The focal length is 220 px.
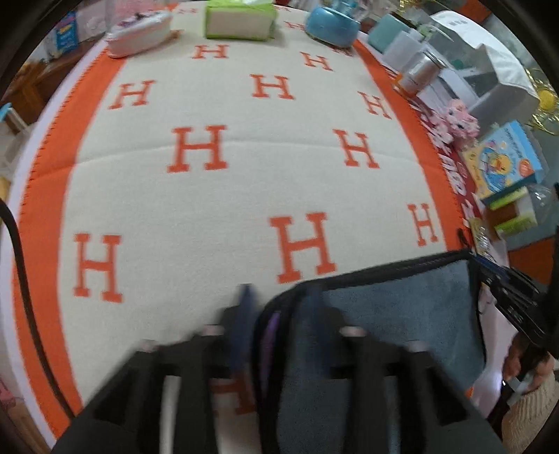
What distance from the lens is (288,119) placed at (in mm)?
178

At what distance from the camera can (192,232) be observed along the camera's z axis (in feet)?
0.429

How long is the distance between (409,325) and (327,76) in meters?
0.301

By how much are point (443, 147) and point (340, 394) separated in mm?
399

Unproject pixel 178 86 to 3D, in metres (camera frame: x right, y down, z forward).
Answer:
(-0.101, -0.151, 0.159)

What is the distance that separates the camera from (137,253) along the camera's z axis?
0.117m

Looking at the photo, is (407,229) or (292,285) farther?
(407,229)

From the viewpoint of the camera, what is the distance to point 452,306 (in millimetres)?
159

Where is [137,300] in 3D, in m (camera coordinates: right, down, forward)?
(-0.088, 0.040, 0.110)

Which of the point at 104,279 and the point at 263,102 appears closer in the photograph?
the point at 104,279

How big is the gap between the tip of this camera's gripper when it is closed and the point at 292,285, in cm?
1.3

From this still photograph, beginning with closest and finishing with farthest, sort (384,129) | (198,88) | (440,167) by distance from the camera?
(198,88) → (384,129) → (440,167)

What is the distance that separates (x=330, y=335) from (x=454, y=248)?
0.241m

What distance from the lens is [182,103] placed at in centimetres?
15.5

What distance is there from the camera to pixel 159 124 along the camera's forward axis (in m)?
0.144

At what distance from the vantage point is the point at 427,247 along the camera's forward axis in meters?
0.186

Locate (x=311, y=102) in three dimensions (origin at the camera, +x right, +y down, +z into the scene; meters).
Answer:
(0.036, -0.142, 0.195)

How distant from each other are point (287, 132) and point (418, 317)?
0.199m

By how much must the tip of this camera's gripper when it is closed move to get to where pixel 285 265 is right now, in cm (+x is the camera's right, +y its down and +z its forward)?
(0.5, -1.6, 1.1)

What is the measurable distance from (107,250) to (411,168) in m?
0.306

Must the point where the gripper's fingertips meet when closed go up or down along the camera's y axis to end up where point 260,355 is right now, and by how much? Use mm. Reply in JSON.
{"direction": "down", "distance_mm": 34}

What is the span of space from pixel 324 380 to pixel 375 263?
0.099 metres

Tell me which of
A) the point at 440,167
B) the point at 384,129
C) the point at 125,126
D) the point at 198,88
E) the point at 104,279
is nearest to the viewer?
the point at 104,279

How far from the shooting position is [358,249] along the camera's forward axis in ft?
0.525

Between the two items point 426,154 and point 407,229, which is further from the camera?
point 426,154

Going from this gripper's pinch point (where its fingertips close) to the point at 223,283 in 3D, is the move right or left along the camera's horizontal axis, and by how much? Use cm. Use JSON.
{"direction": "left", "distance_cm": 3.4}

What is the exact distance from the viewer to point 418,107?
29.1 centimetres
